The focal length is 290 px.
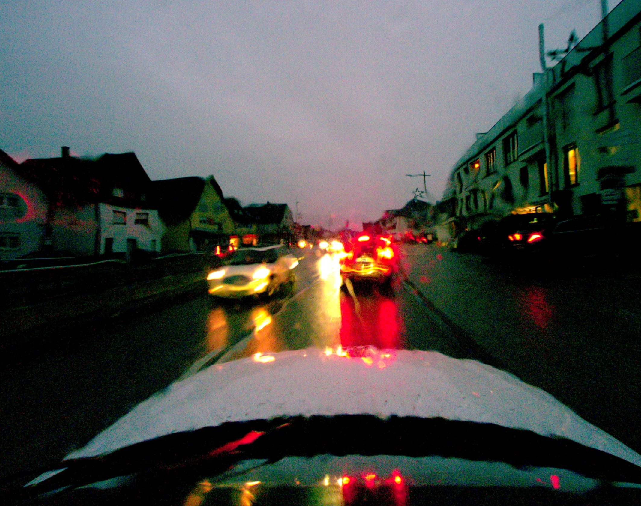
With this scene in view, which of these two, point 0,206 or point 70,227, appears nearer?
point 0,206

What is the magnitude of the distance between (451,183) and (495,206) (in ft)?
53.6

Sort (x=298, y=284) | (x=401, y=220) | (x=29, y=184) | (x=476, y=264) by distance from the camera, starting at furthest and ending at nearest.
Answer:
(x=401, y=220) > (x=29, y=184) > (x=476, y=264) > (x=298, y=284)

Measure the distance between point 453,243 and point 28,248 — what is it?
32.9 m

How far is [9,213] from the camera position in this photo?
23.0 m

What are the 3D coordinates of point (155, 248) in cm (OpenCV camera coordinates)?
(-2081, -67, 3902)

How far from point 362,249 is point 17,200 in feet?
92.7

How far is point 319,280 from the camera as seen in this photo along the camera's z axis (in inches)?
436

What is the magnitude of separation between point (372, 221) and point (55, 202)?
3629 cm

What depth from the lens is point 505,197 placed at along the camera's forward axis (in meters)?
22.8

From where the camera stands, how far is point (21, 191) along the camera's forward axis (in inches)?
934

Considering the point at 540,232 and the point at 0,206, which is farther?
the point at 0,206

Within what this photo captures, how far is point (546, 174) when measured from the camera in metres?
17.8

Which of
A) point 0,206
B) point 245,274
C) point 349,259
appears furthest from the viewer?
point 0,206

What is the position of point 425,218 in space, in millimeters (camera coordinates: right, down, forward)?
(11864, -3851, 31469)

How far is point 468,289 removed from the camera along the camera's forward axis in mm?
7664

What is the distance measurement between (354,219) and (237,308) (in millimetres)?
4304

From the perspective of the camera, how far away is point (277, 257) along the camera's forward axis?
10.3 m

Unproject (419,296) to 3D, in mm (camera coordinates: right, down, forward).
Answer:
(2603, 1121, 7441)

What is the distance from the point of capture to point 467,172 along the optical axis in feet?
106

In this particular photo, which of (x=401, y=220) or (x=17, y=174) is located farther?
(x=401, y=220)

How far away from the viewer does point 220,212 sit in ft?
168

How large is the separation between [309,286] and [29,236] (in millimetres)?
26532
